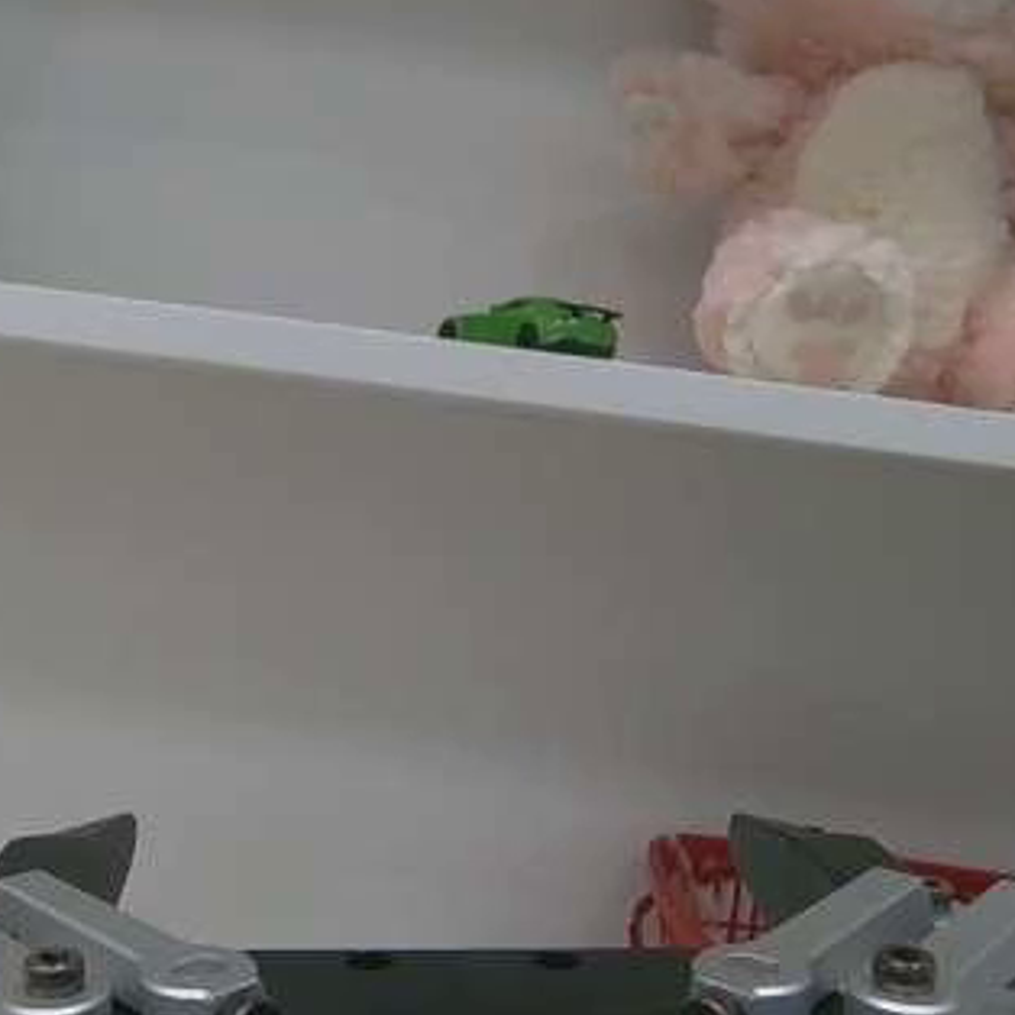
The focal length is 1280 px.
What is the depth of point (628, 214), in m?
0.663
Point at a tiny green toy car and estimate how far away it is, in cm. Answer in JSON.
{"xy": [531, 328], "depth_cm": 48.3}
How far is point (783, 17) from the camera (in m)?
0.573
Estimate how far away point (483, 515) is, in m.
0.683
